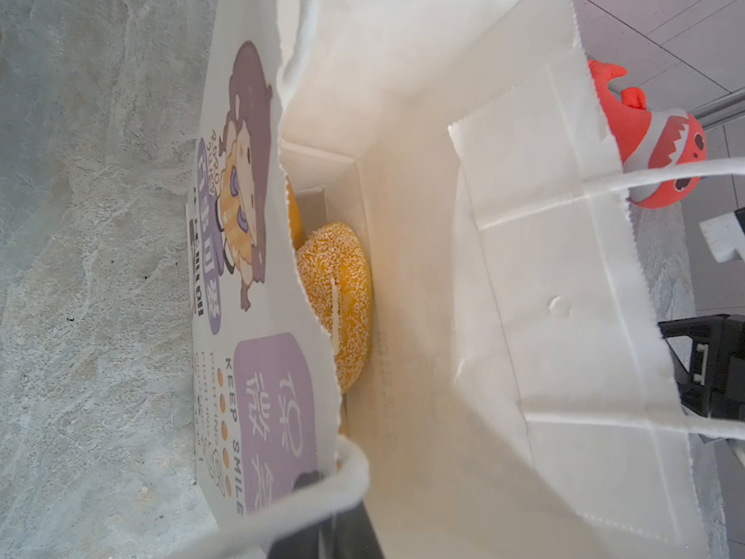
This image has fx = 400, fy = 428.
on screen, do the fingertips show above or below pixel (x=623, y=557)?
above
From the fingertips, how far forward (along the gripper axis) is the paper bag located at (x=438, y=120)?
16.8 cm
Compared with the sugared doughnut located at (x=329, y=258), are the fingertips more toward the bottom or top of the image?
bottom
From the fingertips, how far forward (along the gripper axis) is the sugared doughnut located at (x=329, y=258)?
19.5 cm
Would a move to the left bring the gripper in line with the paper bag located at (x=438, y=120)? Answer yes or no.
no
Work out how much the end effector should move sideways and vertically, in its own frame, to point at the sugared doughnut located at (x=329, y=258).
0.6 cm right and 4.6 cm down
